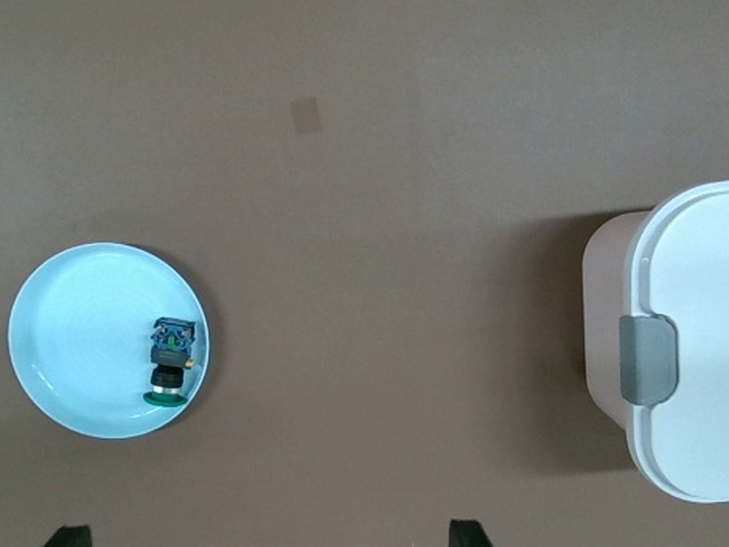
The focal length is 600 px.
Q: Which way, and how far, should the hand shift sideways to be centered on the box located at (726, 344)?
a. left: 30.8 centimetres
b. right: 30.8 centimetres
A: b. right: 30.8 centimetres
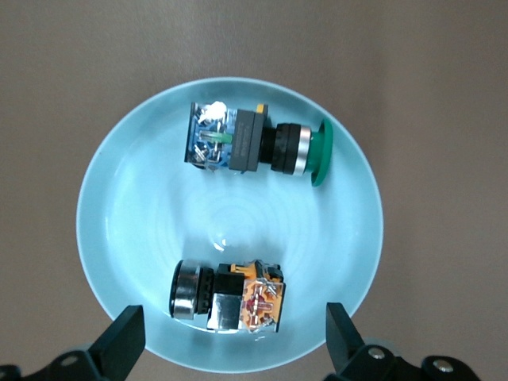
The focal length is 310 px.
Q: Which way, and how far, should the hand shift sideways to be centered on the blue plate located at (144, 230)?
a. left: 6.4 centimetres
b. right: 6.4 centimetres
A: a. left: 6.4 centimetres
